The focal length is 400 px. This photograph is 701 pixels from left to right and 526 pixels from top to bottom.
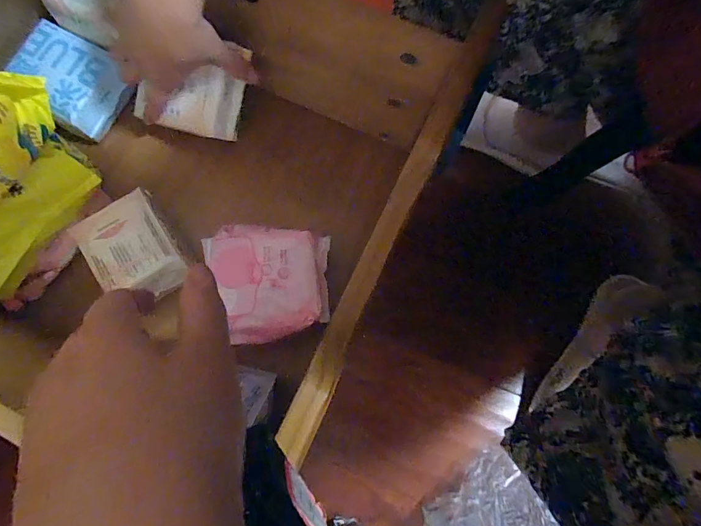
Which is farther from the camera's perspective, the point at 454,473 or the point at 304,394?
the point at 454,473

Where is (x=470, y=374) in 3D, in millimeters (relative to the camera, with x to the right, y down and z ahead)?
(153, 144, 543)

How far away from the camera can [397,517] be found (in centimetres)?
49.6

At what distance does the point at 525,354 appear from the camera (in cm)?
54.5

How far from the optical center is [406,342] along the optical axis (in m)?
0.56

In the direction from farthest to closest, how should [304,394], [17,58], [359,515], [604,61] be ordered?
[359,515], [17,58], [604,61], [304,394]

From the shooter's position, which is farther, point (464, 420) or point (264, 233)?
point (464, 420)

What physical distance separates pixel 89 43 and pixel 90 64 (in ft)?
0.09

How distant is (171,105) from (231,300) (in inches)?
8.05

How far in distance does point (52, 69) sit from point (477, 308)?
1.922ft

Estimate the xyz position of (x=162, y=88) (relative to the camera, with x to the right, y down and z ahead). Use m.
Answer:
(-0.181, -0.168, 0.356)

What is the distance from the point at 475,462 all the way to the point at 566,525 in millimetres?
229

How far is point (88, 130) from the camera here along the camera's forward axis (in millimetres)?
394

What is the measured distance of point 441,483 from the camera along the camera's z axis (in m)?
0.51

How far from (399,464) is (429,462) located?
1.43 inches

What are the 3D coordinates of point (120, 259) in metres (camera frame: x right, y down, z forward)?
(-0.199, -0.003, 0.326)

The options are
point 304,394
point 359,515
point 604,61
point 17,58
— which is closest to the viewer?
point 304,394

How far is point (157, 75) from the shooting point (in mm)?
347

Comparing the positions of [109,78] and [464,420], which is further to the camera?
[464,420]

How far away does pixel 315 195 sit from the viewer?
0.45m

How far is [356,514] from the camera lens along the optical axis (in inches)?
19.55

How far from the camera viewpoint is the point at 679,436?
19.8 cm

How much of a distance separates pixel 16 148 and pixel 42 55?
7.29 inches
